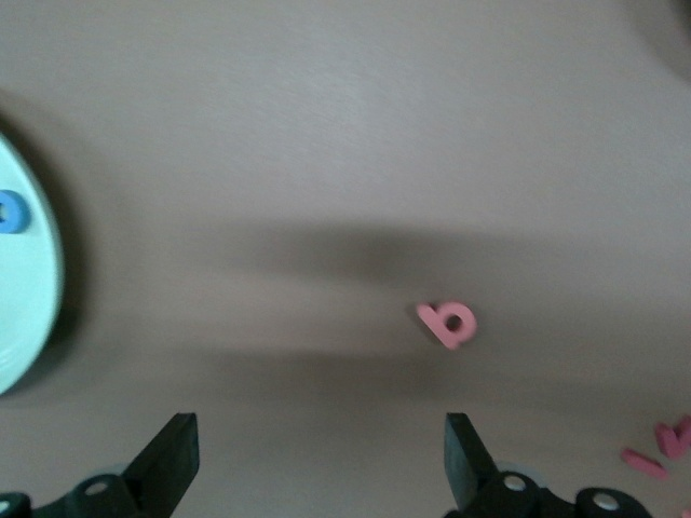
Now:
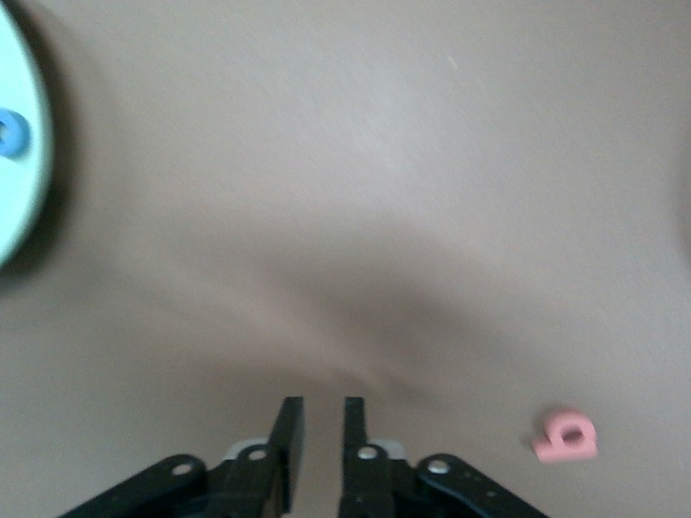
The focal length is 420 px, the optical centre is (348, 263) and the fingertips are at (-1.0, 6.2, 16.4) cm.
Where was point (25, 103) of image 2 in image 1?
[10, 178]
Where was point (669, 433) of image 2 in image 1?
out of view
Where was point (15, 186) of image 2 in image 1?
[32, 257]
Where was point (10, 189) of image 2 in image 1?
[28, 262]
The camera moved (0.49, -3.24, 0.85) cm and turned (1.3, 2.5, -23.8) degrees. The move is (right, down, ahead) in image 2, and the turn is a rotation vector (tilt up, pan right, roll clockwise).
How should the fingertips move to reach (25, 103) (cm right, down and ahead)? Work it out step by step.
Match in image 1: (10, 178)
Lens distortion: small
With the camera's turn undone = (10, 178) rotated by (-1.3, -2.5, 23.8) degrees = (46, 49)
Shift in y = 49 - 103 = -54 px
Pixels from centre = 49 - 263 = -214 px
Depth = (focal length × move down - pixels from centre × move ahead) / shift = (420 × (-3.24) - (-214) × 0.85) / (-54) = (-1360.8 - (-181.9)) / (-54) = -1178.9 / (-54) = 21.8 cm
Right of the camera ≈ -17.0 cm
Down from the camera ≈ -8.5 cm
Offset = (right, down, depth) - fingertips = (-17.0, -8.5, 21.8) - (-1.0, 6.2, 16.4) = (-16.0, -14.7, 5.4) cm
Between the fingers? no
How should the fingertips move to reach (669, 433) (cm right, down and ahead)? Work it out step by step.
Match in image 1: out of view, so can't triangulate
Depth ≈ 23.5 cm
Right of the camera ≈ 18.2 cm
Down from the camera ≈ 9.6 cm
Offset = (right, down, depth) - fingertips = (18.2, 9.6, 23.5) - (-1.0, 6.2, 16.4) = (19.2, 3.4, 7.1) cm
Between the fingers? no
